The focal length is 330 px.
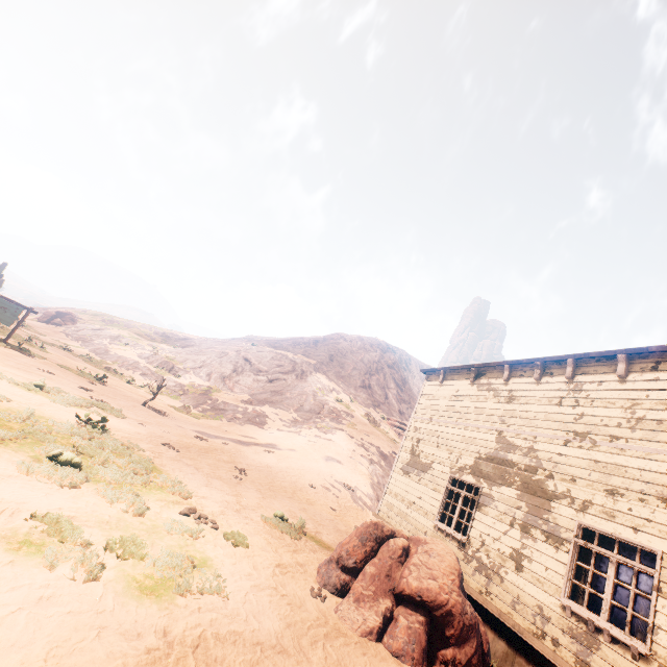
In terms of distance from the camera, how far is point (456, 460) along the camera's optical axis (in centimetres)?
1057

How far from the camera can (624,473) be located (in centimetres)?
649

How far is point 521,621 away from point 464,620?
5.90ft

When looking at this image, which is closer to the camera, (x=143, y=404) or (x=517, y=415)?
(x=517, y=415)

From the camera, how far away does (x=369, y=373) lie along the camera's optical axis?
52.6m

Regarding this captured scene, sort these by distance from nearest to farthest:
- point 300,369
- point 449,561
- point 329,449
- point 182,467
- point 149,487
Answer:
point 449,561
point 149,487
point 182,467
point 329,449
point 300,369

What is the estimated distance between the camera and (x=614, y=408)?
7.25 m

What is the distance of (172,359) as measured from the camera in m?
38.5

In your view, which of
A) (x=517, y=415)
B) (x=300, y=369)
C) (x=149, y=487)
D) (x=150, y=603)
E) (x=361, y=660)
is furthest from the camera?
(x=300, y=369)

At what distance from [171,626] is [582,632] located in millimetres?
6850

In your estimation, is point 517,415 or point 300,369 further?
point 300,369

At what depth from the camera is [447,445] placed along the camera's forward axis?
11.3 meters

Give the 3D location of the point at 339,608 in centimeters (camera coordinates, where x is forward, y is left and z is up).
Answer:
(620, -11, -510)

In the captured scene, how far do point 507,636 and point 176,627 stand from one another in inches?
272

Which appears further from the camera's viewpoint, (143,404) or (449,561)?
(143,404)

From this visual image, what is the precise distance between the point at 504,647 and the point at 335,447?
17.7m

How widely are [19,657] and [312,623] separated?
3992 mm

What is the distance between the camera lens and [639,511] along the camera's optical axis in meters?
6.01

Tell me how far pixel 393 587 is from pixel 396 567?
35cm

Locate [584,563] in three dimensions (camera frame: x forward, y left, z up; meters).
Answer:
(6.50, -4.89, -4.48)

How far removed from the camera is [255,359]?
4156 cm

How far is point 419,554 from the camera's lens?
7027 mm

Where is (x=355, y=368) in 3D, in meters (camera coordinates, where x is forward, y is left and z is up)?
(51.47, -3.46, -5.39)
